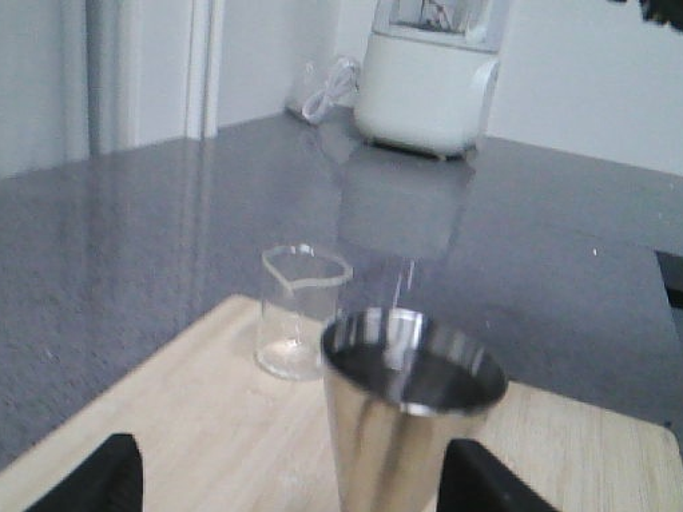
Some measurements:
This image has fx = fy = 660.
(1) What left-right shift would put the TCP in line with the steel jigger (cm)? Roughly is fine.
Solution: right 3
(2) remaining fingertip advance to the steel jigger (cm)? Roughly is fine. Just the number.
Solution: 6
